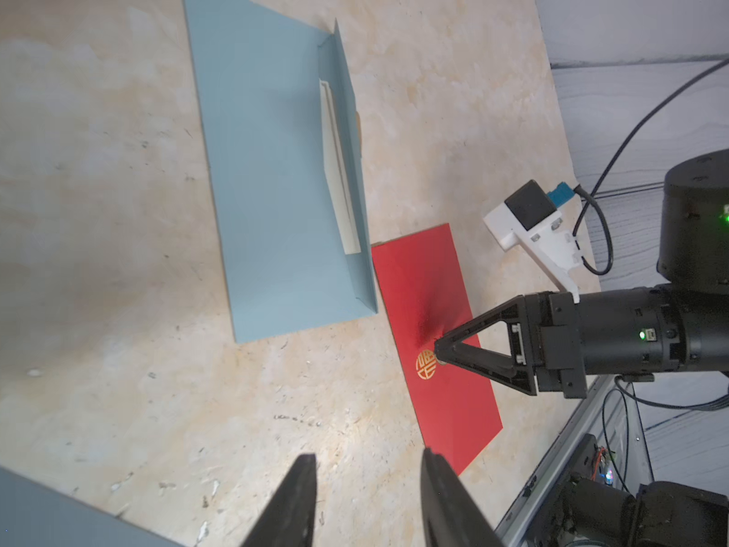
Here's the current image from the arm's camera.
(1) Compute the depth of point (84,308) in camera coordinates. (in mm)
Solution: I'd estimate 150 mm.
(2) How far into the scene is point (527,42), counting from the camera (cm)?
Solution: It's about 48.8 cm away.
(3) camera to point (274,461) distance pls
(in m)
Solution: 0.191 m, roughly.
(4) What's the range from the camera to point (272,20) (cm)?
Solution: About 23.1 cm.
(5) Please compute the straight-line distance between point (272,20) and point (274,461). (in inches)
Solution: Close to 11.4 in.
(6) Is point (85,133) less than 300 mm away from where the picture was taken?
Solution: Yes.
